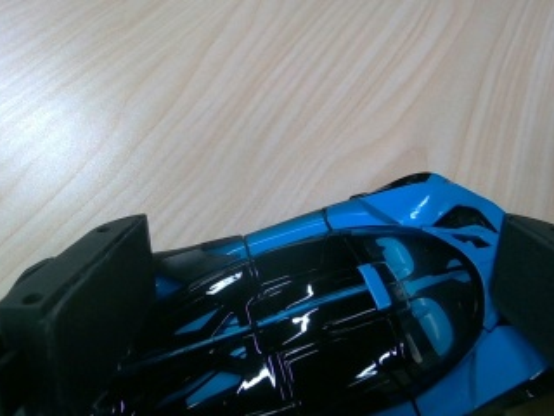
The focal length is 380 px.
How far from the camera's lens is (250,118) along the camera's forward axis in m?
0.168

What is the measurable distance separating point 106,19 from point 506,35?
0.224 metres

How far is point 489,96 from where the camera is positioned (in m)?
0.172

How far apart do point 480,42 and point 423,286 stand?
17.0cm

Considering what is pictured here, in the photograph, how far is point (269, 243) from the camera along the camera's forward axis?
0.308 ft

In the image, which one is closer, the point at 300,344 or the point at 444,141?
the point at 300,344

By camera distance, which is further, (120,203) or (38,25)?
(38,25)

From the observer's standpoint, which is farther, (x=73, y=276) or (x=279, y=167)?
(x=279, y=167)

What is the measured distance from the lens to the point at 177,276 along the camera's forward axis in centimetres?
8.9

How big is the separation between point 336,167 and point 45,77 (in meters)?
0.153

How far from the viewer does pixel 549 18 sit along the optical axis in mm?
207

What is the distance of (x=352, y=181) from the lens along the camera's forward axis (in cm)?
14.7

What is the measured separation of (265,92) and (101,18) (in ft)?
0.388

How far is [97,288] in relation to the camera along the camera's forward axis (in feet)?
0.219

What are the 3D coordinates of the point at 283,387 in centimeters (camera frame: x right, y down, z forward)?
(0.1, 3.6, 7.5)

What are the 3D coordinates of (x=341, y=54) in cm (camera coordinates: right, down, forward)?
(3.4, -7.9, 19.3)

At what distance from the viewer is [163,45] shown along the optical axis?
201mm
